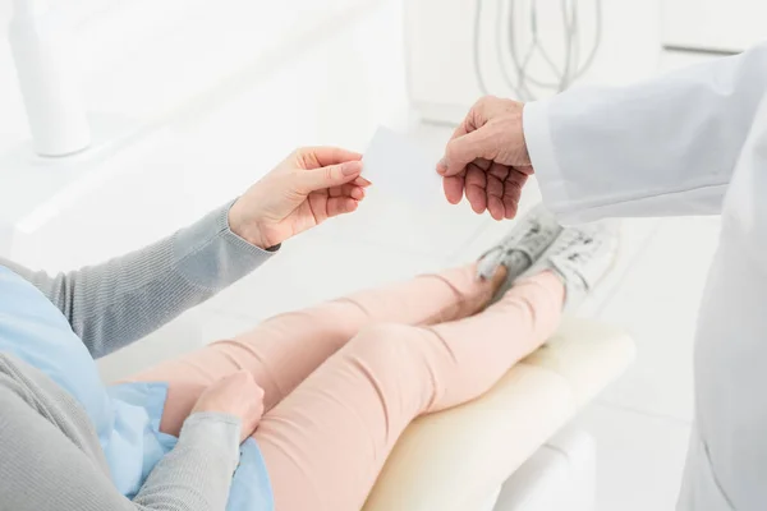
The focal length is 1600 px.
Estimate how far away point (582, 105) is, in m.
1.440
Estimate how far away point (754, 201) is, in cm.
124.9
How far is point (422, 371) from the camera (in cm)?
169.3
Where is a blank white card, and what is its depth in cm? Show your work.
Pixel: (402, 170)
Endpoints: (371, 143), (444, 201)
Span in the image = √((444 − 371)² + (201 − 143)²) = 93 px
Physical span ≈ 9.0 cm
Distance from the camera = focal length × physical span ÷ span in the image = 1600 × 9.0 ÷ 93 = 154.8 cm
